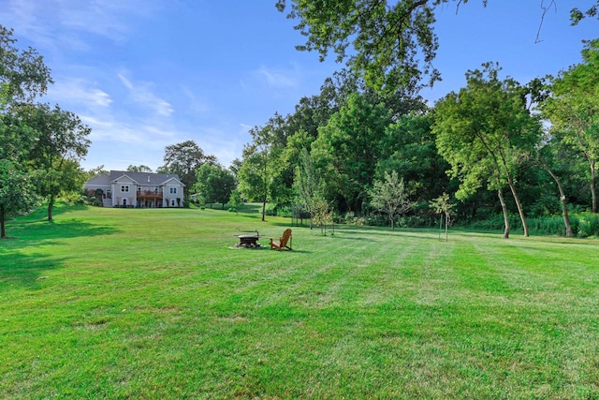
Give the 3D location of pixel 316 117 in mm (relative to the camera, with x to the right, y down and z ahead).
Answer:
(2797, -13303, 50375)

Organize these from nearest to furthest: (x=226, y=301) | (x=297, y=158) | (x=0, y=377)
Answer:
(x=0, y=377) → (x=226, y=301) → (x=297, y=158)

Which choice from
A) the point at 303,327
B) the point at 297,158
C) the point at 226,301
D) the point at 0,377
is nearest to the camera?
the point at 0,377

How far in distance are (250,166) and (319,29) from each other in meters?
32.4

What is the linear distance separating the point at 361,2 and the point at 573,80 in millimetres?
6898

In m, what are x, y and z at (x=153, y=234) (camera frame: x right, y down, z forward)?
(-8.73, 2.06, 18.59)

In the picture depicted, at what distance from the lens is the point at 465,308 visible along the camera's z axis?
530cm

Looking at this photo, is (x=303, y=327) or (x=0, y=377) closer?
(x=0, y=377)

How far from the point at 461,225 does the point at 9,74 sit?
4383 cm

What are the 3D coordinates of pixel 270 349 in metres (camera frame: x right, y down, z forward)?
(-0.35, 1.80, 3.75)

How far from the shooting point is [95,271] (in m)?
7.75

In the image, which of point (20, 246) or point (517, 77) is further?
point (517, 77)

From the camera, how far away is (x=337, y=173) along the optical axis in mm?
36750

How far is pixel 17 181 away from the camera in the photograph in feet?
50.1

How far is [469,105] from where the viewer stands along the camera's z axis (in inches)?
814

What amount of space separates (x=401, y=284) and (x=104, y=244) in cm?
1319

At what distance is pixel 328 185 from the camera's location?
117ft

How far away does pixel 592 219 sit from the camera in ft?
71.0

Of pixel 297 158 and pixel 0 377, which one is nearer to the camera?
pixel 0 377

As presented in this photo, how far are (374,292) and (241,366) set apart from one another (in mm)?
3513

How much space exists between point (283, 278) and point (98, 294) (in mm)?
3656

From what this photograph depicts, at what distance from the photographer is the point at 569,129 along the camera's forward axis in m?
22.5

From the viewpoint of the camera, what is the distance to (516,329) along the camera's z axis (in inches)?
176
